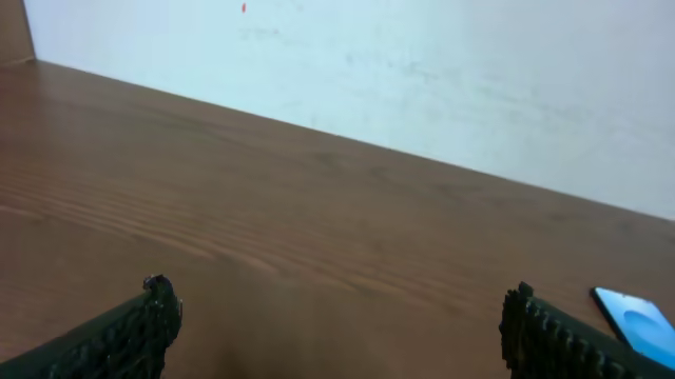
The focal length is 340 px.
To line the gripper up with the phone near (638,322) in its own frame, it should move 32.3 centimeters to the right and 21.8 centimeters down.
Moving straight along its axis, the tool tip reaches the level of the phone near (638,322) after 19.7 centimeters.
